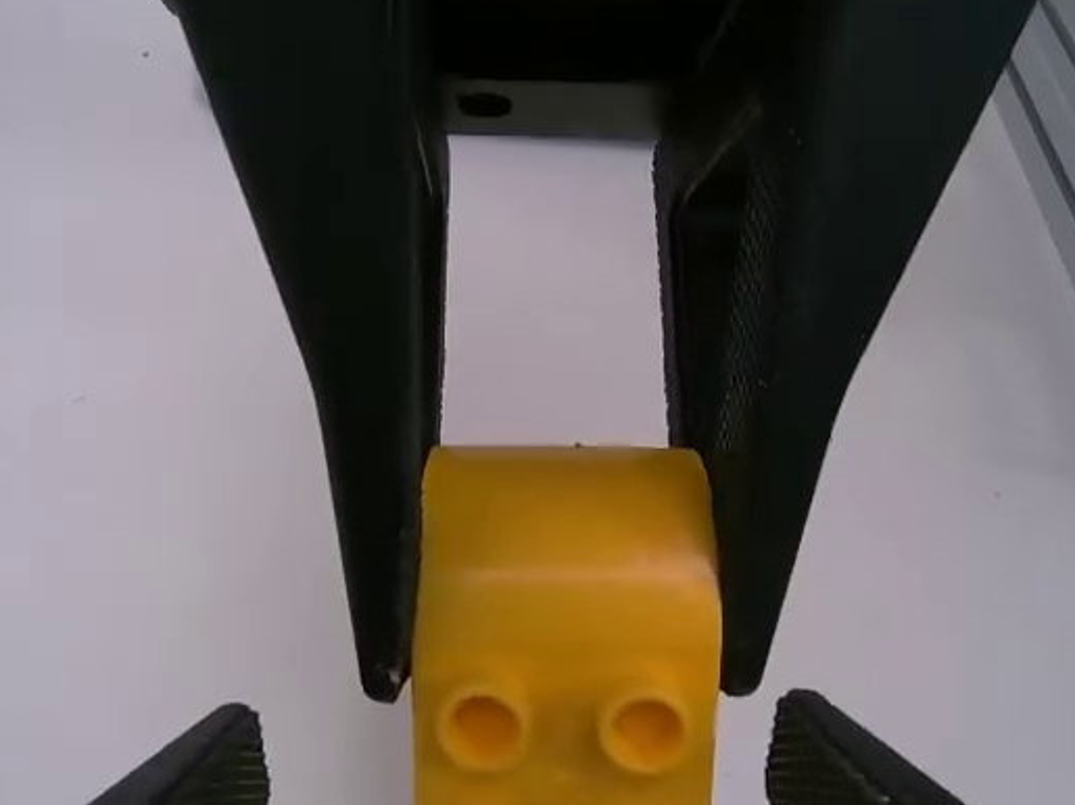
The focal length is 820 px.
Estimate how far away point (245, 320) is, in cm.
36.8
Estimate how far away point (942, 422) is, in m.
0.356
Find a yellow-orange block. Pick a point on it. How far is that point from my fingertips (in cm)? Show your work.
Where the fingertips would meet: pixel (518, 741), depth ≈ 9.5 cm
Yellow-orange block: pixel (568, 589), depth ≈ 8.4 cm
Forward = object depth - fingertip depth = 8.4 - 9.5 = -1.1 cm
Right of the fingertips ≈ 0.5 cm
Down from the fingertips ≈ -2.0 cm
Straight-line distance = √(forward² + right² + down²) = √((-1.1)² + 0.5² + (-2.0)²) = 2.3 cm
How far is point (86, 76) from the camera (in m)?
0.458
